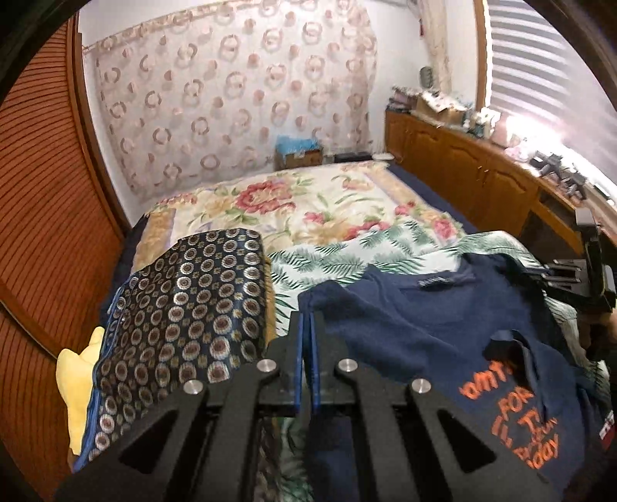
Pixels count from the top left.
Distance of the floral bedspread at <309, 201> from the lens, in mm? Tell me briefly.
The floral bedspread at <309, 201> lies at roughly 1024mm from the camera.

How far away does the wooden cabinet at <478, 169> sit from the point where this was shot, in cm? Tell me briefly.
From the lens, the wooden cabinet at <478, 169> is about 110cm away.

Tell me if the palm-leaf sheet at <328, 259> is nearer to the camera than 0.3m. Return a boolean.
false

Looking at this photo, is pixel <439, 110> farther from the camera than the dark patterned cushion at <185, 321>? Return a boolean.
true

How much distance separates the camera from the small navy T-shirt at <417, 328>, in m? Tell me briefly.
Along the camera's viewing axis, the small navy T-shirt at <417, 328> is 0.24m out.

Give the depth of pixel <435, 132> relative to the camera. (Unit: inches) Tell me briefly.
Pixel <435, 132> has a depth from the camera of 53in.

